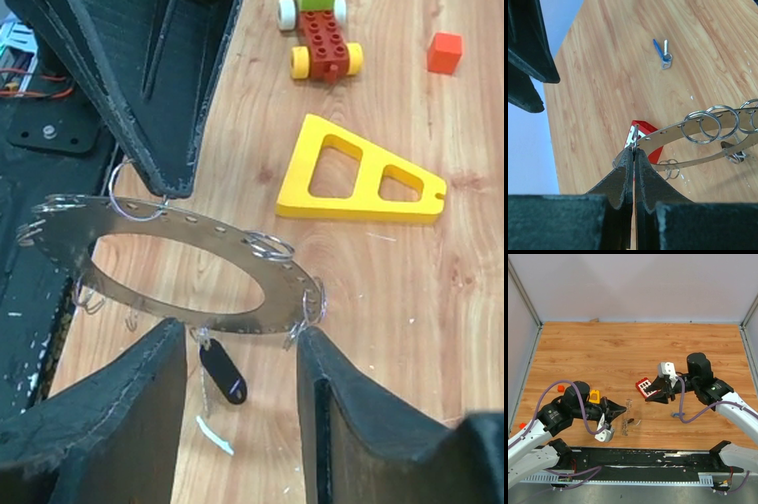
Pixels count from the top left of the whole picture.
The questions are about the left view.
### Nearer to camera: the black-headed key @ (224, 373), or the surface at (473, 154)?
black-headed key @ (224, 373)

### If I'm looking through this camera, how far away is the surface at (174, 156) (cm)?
20.8

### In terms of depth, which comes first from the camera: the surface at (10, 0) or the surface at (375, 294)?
surface at (10, 0)

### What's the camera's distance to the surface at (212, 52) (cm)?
20.9

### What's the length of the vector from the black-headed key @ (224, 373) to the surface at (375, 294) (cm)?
12.9

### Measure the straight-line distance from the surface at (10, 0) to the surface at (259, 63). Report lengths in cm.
34.8

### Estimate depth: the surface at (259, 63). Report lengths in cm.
52.7

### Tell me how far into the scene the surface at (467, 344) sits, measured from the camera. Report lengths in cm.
40.1

